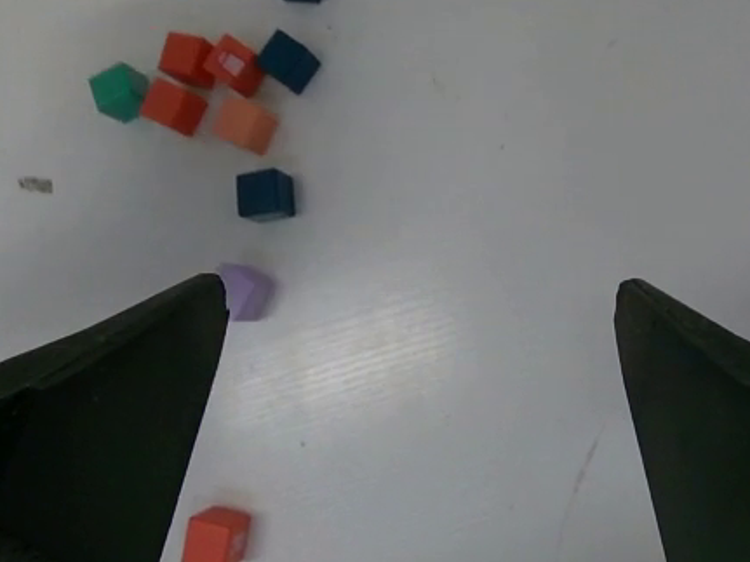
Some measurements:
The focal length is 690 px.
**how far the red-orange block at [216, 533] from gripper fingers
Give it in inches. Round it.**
14

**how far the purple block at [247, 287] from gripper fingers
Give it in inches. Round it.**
13

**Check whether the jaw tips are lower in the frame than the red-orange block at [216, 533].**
no

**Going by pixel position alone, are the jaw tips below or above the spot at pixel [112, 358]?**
above

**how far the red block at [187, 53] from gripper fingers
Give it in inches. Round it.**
16

